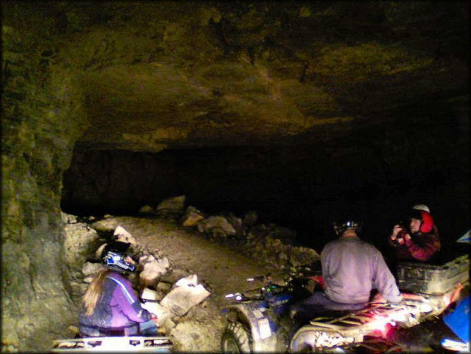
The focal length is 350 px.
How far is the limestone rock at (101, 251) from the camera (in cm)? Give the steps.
Edges: (103, 243), (96, 260)
Physical size ≈ 32.6 cm
Size in the image = √((103 − 96)² + (260 − 243)²) = 18 px
Depth = focal length × physical size / size in the image = 350 × 32.6 / 18 = 633.9 cm
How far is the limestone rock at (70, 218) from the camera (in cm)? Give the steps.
Edges: (61, 215), (78, 220)
Physical size ≈ 38.6 cm
Size in the image = √((78 − 61)² + (220 − 215)²) = 18 px
Depth = focal length × physical size / size in the image = 350 × 38.6 / 18 = 750.6 cm
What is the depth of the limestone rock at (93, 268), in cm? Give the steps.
Edges: (81, 268), (101, 268)
Physical size ≈ 32.9 cm
Size in the image = 101 − 81 = 20 px
Depth = focal length × physical size / size in the image = 350 × 32.9 / 20 = 575.8 cm
